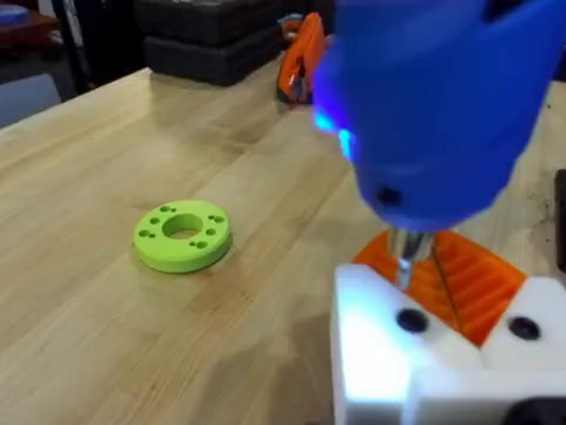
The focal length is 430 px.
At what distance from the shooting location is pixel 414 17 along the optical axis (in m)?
0.086

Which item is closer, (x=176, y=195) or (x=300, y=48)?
(x=176, y=195)

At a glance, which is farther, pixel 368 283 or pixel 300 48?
pixel 300 48

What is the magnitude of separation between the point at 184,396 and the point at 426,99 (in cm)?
27.6

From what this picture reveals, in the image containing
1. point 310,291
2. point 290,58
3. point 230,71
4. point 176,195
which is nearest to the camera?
point 310,291

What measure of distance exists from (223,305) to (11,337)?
0.158 meters

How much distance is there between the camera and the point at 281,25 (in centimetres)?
88.5

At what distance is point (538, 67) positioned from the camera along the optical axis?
9.0cm

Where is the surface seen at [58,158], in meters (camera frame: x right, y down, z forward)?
(-0.273, -0.065, 0.549)

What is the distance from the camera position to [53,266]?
0.401 metres

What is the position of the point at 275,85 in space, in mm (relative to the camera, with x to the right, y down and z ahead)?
(-12, -222, 757)

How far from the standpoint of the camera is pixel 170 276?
39.0 cm

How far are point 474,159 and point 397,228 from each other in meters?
0.039

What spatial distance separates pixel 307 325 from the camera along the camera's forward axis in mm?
347

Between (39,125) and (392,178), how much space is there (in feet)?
2.078

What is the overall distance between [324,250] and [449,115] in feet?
1.082

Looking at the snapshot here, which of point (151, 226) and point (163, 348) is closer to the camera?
point (163, 348)

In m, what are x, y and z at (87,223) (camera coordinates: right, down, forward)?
(-0.195, 0.011, 0.449)

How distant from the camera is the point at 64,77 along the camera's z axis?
2754 mm

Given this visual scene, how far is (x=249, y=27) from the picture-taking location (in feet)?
2.500

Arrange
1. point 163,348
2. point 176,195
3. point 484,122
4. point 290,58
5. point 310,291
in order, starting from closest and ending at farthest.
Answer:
1. point 484,122
2. point 163,348
3. point 310,291
4. point 176,195
5. point 290,58

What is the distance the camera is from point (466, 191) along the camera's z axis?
109 mm

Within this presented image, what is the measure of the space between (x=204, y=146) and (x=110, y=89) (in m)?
0.254
